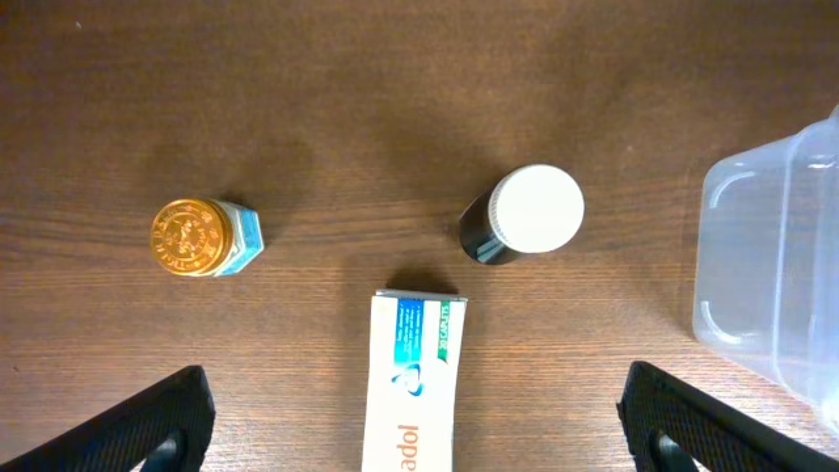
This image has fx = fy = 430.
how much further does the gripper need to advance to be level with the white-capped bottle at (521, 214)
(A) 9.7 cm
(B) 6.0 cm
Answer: (B)
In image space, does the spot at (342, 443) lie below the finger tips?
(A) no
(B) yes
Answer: (B)
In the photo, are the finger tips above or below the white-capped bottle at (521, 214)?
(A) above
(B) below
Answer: (B)
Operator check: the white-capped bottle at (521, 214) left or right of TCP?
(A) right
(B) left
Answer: (A)
